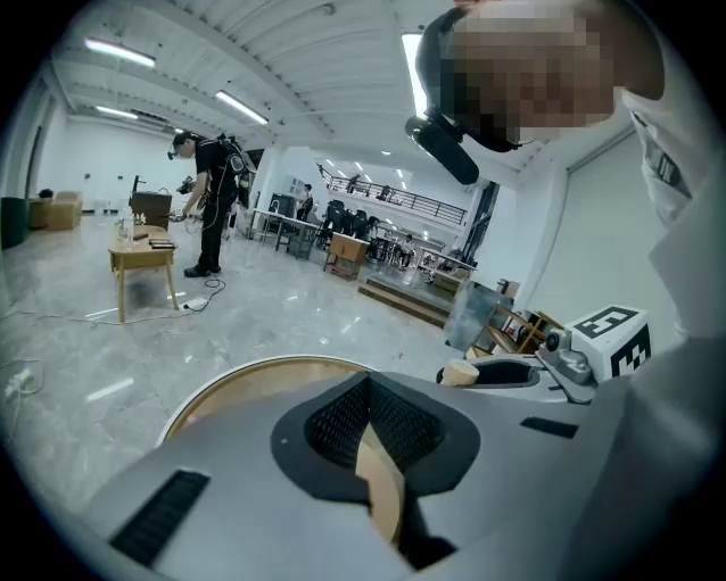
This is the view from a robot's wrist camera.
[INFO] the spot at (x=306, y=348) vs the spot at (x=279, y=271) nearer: The spot at (x=306, y=348)
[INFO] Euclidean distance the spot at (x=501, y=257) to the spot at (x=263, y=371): 3.12 meters
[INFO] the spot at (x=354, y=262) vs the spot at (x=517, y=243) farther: The spot at (x=354, y=262)
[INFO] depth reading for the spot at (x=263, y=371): 0.36 meters
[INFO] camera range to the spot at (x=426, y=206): 4.20 meters
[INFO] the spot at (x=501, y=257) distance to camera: 2.23 meters
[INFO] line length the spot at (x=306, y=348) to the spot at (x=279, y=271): 1.64 meters
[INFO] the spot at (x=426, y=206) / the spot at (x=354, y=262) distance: 2.88 meters
